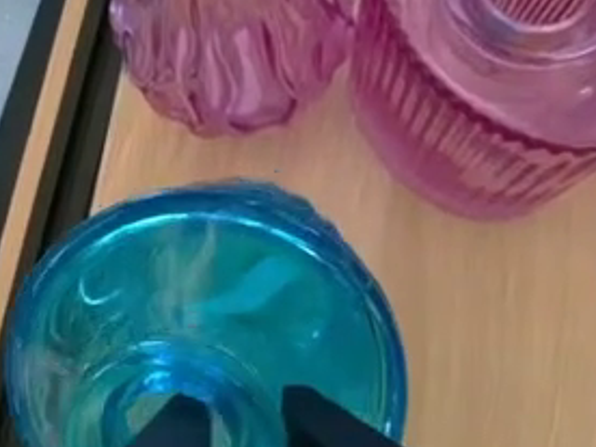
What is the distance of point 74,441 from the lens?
10.7 centimetres

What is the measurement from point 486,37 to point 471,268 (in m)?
0.077

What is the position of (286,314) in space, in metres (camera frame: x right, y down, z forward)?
(-0.002, 0.015, 0.115)

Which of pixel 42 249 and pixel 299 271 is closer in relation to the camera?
pixel 299 271

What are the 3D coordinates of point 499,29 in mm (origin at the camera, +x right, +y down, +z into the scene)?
(37, -36, 143)

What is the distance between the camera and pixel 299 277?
11.5cm

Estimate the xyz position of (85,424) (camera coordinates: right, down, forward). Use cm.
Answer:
(-3.4, 3.2, 10.6)

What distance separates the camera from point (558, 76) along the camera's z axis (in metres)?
0.145

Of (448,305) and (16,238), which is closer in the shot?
(448,305)

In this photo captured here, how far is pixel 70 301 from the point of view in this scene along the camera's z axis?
0.111 metres

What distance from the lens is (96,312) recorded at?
0.363 feet

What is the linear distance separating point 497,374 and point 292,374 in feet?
0.336

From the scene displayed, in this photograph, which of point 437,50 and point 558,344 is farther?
point 558,344

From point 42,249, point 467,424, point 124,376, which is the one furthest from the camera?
point 42,249

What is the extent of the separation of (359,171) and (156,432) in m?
0.136

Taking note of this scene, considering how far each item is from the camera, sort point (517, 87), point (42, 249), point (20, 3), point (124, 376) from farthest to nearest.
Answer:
point (20, 3)
point (42, 249)
point (517, 87)
point (124, 376)

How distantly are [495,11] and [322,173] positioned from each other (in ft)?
0.249

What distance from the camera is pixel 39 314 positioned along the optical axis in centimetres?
11.0

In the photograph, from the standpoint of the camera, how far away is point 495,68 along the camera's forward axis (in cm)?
14.6

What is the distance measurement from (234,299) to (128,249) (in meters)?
0.019

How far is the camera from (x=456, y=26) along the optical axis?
0.145 m

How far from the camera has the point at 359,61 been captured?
0.179m

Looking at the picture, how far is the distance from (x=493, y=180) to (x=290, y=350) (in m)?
0.083
